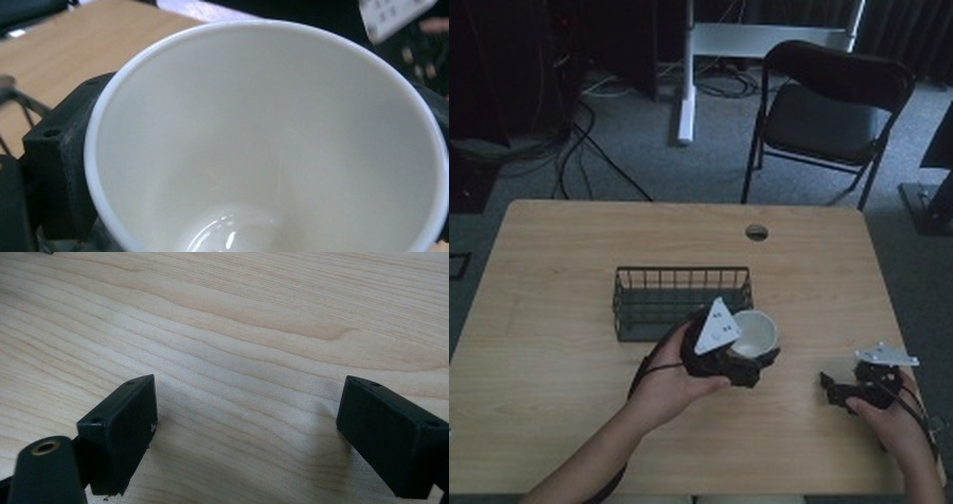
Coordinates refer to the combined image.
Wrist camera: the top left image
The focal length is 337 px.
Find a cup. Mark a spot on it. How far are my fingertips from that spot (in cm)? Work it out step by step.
Where the fingertips would meet: pixel (245, 106), depth ≈ 11.4 cm
Cup: pixel (268, 145), depth ≈ 11.0 cm
Forward = object depth - fingertip depth = 11.0 - 11.4 = -0.4 cm
Right of the fingertips ≈ 0.7 cm
Down from the fingertips ≈ 1.3 cm
Total distance = √(forward² + right² + down²) = √((-0.4)² + 0.7² + 1.3²) = 1.5 cm
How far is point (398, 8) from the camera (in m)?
0.231
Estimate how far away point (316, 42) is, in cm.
8.4
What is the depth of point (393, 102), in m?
0.077
